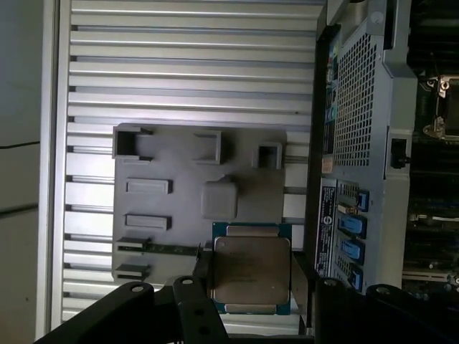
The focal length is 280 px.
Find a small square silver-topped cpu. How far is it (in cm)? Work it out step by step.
Position in the image: (251, 264)
Opposite edges: (252, 236), (252, 304)
Apparent size = 304 - 236 = 68 px
Physical size ≈ 3.8 cm
Distance from the camera = focal length · physical size / apparent size = 280 · 3.8 / 68 = 15.6 cm
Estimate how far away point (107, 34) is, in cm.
36.7
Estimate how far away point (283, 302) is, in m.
0.158
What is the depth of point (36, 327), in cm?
38.3
